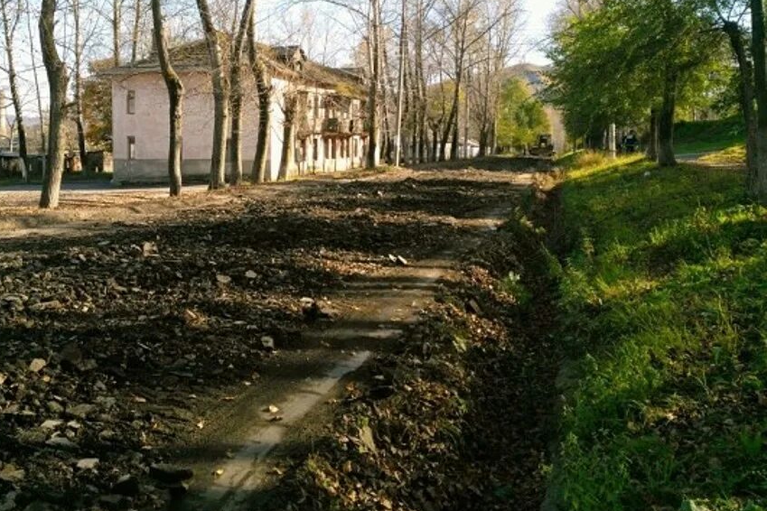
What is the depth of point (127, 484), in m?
3.939
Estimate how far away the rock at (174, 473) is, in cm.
416.8
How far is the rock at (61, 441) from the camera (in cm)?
435.2
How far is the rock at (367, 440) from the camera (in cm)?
485.5
